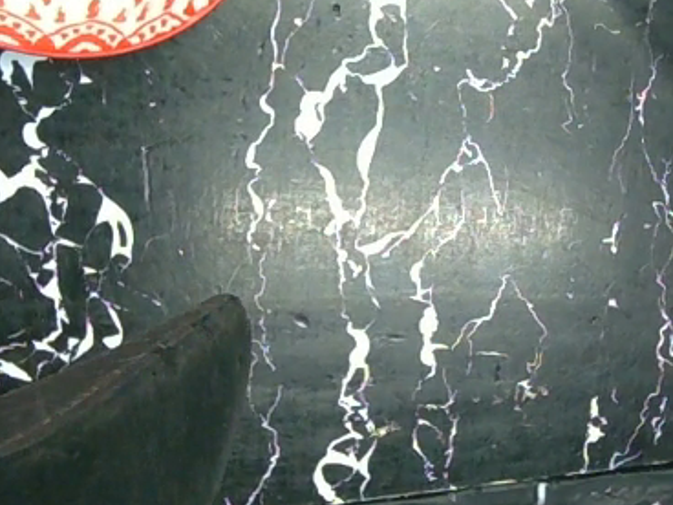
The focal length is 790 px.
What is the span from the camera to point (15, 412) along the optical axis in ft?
0.32

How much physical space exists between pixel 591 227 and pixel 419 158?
96 mm

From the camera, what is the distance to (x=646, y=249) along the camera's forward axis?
0.38m

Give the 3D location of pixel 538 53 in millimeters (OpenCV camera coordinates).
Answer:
(90, -89, 343)

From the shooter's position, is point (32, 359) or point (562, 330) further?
point (562, 330)

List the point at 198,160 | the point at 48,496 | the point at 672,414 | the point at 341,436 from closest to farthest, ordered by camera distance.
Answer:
1. the point at 48,496
2. the point at 198,160
3. the point at 341,436
4. the point at 672,414

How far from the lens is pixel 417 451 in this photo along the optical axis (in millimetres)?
391

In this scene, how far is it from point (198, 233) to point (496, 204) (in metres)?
0.13

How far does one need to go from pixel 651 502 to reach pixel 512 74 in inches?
10.25

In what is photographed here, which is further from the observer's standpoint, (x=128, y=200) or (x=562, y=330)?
(x=562, y=330)

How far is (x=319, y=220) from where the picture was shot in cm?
34.9

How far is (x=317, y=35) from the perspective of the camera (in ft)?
1.07

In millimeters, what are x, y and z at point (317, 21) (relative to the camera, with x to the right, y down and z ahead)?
(-7, -94, 324)

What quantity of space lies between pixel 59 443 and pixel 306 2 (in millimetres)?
259

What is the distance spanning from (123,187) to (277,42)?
8.3 cm

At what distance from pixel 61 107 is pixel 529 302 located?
0.22m

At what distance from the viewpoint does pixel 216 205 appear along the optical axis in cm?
33.9

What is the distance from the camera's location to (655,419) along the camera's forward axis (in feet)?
1.36

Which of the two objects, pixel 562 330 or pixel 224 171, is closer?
pixel 224 171

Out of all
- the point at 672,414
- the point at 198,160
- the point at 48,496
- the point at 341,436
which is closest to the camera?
the point at 48,496

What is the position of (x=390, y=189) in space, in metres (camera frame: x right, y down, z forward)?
(0.025, -0.028, 0.350)

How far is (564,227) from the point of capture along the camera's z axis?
1.215 feet

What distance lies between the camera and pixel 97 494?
0.10 m
